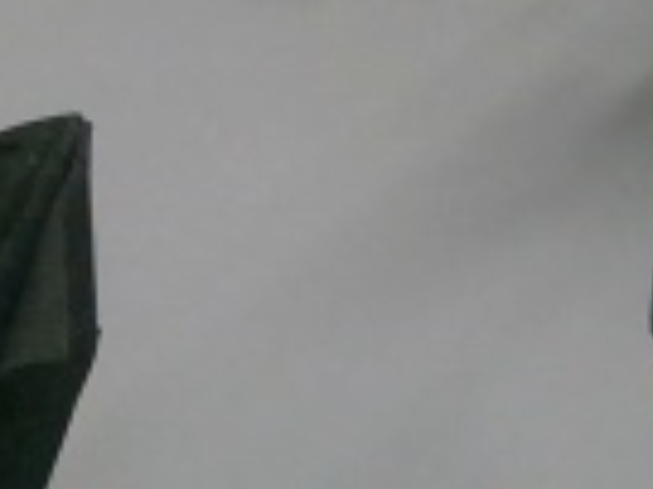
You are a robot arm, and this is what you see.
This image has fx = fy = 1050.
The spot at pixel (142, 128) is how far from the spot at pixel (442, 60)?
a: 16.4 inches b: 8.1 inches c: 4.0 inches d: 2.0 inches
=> c
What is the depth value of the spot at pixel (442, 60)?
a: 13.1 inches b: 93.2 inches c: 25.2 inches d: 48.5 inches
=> a
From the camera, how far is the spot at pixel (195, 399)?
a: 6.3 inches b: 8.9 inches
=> b
